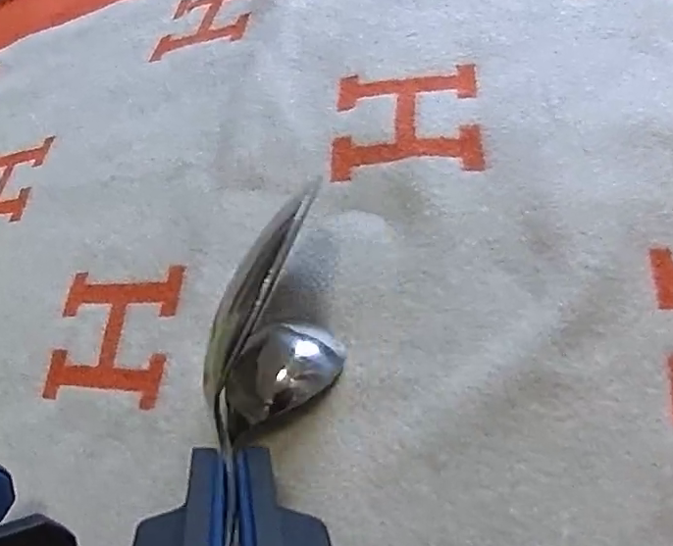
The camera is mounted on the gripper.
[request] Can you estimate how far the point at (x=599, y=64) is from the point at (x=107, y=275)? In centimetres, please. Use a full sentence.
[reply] The direct distance between the point at (x=107, y=275) and the point at (x=599, y=64) works out to 17.2 centimetres.
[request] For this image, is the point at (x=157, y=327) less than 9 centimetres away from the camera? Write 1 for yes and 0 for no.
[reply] 0
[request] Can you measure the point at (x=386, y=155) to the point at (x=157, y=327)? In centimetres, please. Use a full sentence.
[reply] From the point at (x=386, y=155) to the point at (x=157, y=327) it is 8.3 centimetres.
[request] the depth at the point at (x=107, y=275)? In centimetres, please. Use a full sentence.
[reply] The estimated depth of the point at (x=107, y=275) from the camera is 18.3 centimetres.
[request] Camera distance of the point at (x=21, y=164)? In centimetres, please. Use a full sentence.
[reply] In this image, the depth of the point at (x=21, y=164) is roughly 23.3 centimetres.
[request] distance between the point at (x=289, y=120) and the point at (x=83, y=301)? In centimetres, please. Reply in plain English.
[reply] Straight-line distance, the point at (x=289, y=120) to the point at (x=83, y=301): 9.0 centimetres.
